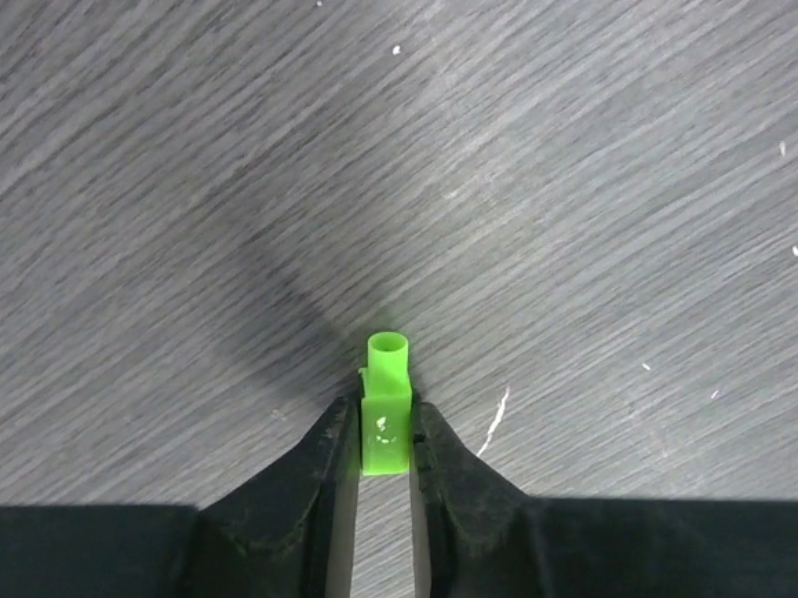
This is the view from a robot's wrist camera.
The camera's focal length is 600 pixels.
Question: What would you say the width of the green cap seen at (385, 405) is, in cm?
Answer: 1.1 centimetres

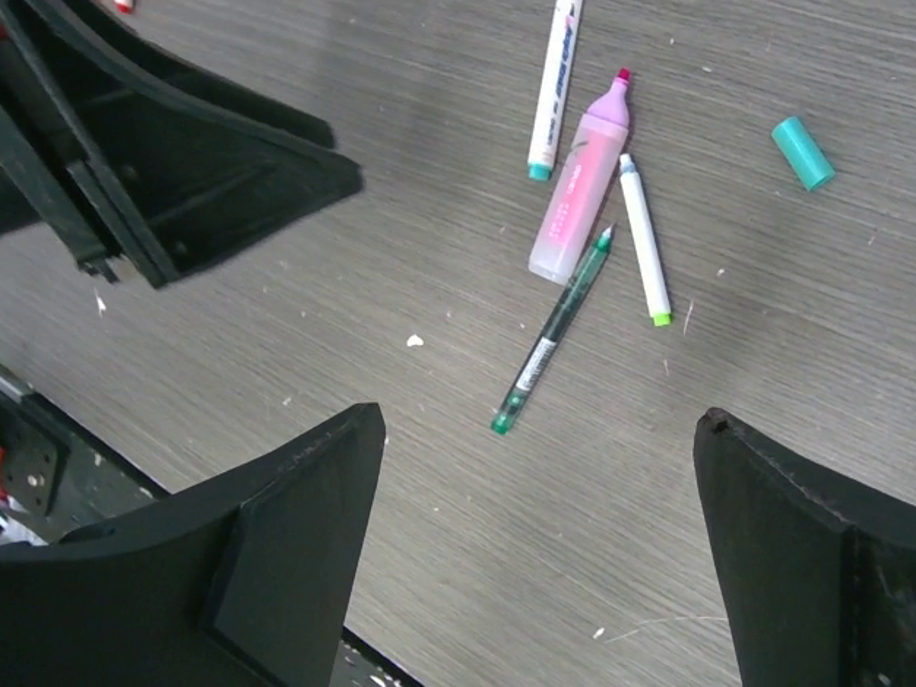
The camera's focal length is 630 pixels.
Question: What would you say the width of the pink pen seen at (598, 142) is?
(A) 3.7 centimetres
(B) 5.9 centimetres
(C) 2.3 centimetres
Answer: C

